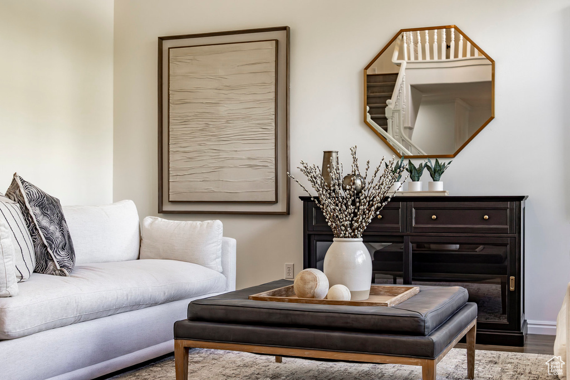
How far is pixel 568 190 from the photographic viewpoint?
3.53 metres

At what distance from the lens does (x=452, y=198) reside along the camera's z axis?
10.9 ft

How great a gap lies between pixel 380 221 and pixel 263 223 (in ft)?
3.41

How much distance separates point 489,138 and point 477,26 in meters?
0.74

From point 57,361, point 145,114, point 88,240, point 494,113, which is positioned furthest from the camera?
point 145,114

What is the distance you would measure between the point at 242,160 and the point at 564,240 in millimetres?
2225

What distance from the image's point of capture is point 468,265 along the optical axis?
3.29 meters

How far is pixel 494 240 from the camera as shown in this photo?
3232mm

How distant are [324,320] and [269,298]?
29 cm

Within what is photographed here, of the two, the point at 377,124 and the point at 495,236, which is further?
the point at 377,124

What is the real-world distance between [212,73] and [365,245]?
1.80m

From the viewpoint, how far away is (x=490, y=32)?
12.2 ft

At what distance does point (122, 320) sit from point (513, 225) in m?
2.14

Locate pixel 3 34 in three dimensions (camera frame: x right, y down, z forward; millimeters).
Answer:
(-1770, -977, 3586)

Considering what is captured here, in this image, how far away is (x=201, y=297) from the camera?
3.09 m

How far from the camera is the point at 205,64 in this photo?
14.2ft

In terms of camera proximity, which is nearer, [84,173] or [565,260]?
[565,260]

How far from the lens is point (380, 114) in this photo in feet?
12.9

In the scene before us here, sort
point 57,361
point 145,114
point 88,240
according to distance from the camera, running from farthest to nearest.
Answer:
1. point 145,114
2. point 88,240
3. point 57,361

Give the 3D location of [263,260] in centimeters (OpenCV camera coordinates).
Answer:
(-16, 52, 419)

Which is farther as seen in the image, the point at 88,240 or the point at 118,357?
the point at 88,240

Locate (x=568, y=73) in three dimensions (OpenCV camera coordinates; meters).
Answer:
(1.77, -0.72, 3.55)

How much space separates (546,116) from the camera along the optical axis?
3586mm
